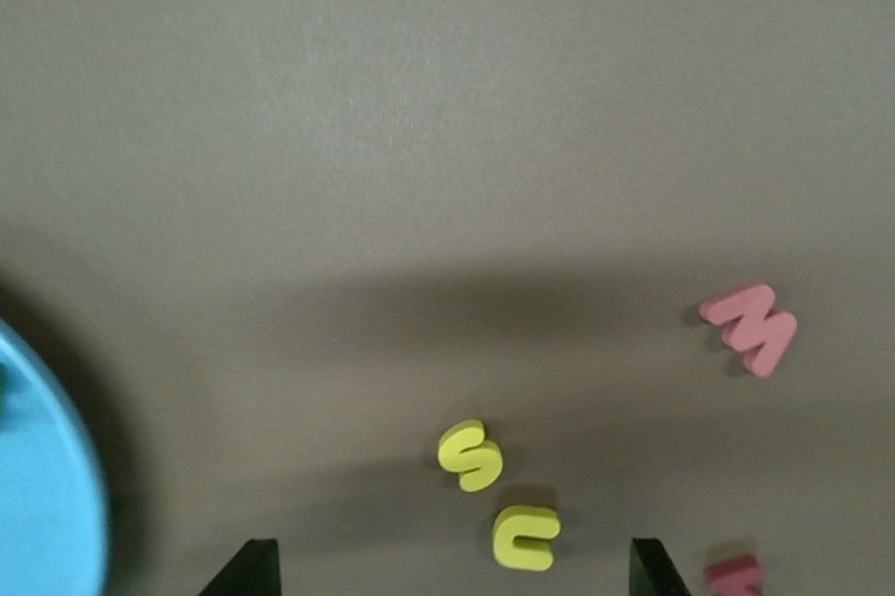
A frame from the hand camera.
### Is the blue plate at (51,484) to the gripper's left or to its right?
Left.

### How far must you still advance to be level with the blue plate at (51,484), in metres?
The blue plate at (51,484) is 0.04 m ahead.

